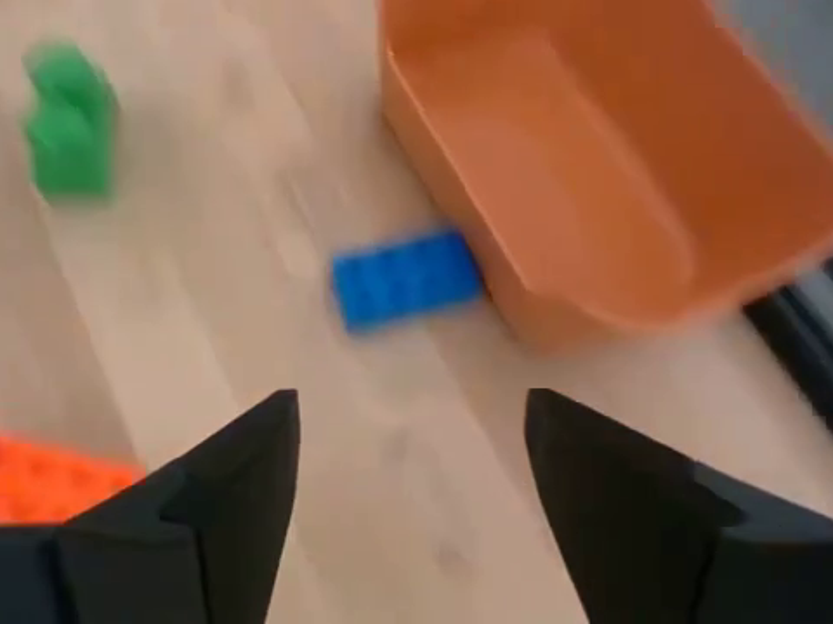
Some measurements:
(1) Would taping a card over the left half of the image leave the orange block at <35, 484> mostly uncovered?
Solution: no
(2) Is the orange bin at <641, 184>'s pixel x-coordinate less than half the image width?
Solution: no
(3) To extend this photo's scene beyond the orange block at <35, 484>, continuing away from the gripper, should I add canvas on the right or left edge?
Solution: left
